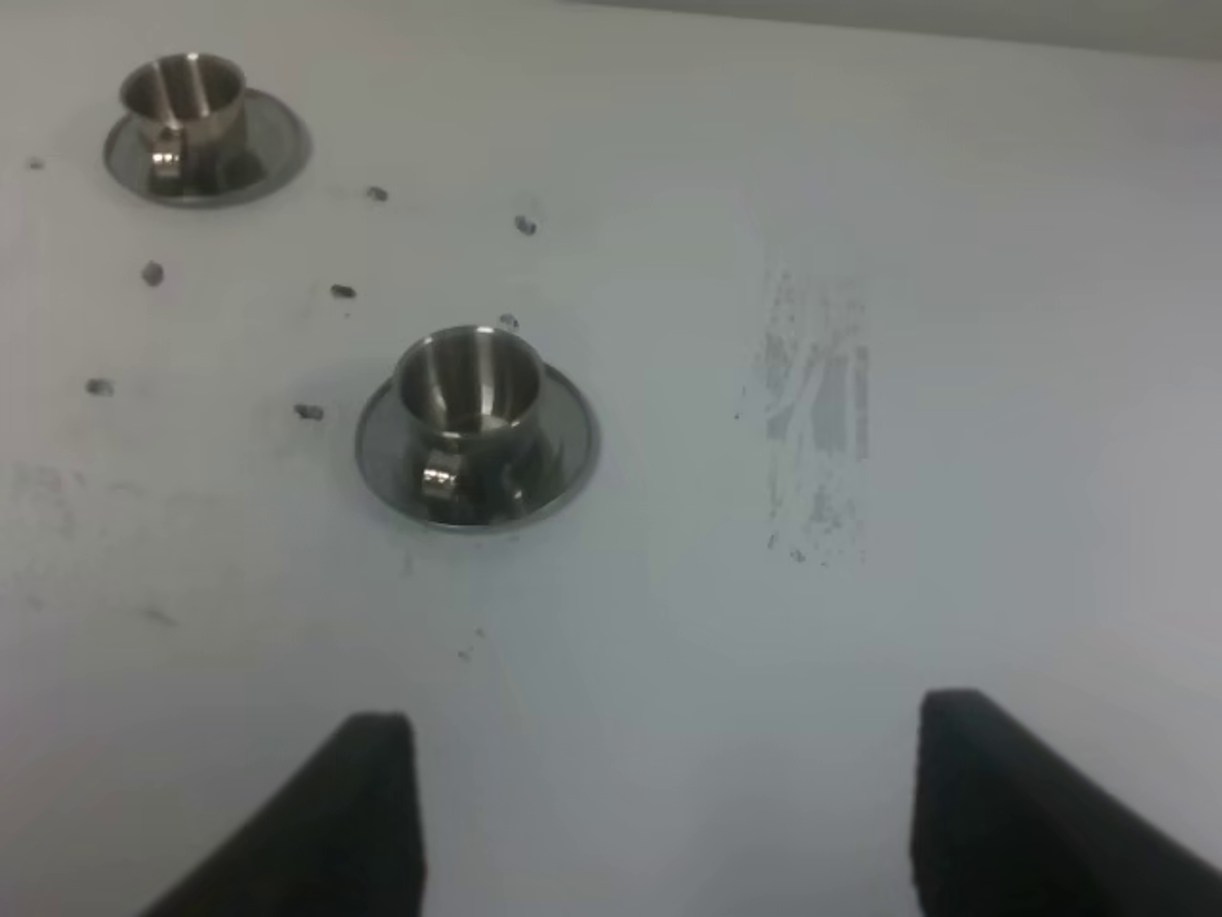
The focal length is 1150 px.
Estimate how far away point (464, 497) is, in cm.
43.4
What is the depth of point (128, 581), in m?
0.424
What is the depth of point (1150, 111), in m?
0.651
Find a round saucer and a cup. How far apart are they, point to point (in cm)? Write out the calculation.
Round saucer: pixel (277, 142), depth ≈ 58.8 cm
Cup: pixel (184, 100), depth ≈ 57.5 cm
Gap in the image plane ≈ 4.6 cm
Depth gap = 58.8 - 57.5 = 1.3 cm
Distance = √(gap in the image plane² + depth gap²) = √(4.6² + 1.3²) = 4.8 cm
